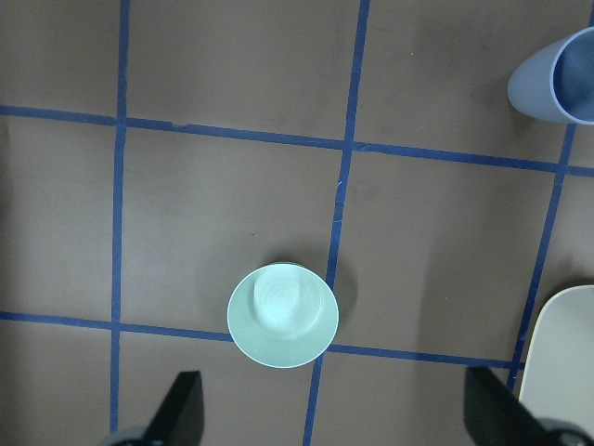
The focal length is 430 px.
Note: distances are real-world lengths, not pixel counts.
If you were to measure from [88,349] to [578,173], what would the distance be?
0.598 m

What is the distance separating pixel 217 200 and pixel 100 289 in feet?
0.574

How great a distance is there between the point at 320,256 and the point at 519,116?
10.31 inches

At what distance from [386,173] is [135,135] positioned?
27.5 cm

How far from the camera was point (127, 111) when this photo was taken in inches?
18.12

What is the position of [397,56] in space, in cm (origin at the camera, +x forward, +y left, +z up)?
(44.8, -10.2, 17.3)

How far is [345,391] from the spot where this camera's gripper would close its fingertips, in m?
0.398

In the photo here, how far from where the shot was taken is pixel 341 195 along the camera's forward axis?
0.478 meters

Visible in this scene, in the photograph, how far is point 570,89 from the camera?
1.434ft

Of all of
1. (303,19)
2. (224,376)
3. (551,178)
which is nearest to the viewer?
(303,19)

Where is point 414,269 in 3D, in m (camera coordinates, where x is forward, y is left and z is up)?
(0.495, -0.132, -0.054)

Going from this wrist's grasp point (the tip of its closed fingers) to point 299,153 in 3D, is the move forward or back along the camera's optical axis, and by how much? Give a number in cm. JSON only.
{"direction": "forward", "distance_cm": 30.9}

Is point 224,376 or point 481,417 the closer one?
point 481,417

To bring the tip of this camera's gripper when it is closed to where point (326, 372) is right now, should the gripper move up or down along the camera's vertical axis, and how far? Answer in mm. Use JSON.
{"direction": "down", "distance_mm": 122}

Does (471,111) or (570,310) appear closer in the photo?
(471,111)

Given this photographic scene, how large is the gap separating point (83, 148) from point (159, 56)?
13.0 cm

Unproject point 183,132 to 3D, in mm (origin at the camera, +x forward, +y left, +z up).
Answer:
(465, 124, 97)

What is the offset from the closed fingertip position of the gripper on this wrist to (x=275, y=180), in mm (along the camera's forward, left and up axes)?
(315, 38, 104)

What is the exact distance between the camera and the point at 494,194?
47.7 cm

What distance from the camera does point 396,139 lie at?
1.526ft

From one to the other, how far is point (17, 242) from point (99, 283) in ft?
0.337

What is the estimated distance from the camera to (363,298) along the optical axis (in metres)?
0.502

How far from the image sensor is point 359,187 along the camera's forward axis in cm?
47.6

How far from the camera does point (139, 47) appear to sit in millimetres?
447

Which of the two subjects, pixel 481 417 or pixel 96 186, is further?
pixel 96 186

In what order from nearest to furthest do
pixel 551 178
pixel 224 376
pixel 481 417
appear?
pixel 481 417
pixel 551 178
pixel 224 376

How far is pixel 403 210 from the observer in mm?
481
